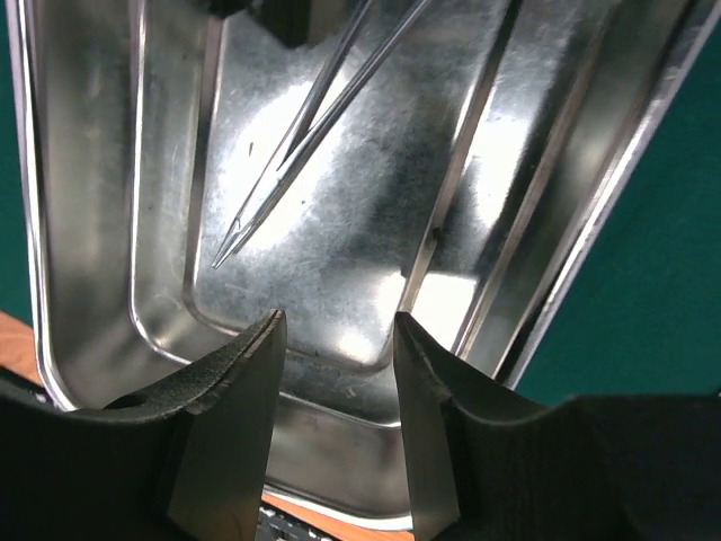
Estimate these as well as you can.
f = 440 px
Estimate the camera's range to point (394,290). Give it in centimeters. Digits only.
17.1
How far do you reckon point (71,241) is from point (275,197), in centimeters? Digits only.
7.2
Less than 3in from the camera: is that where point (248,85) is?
no
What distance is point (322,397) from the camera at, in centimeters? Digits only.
19.3
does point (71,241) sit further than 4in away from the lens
yes
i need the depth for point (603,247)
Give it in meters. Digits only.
0.151
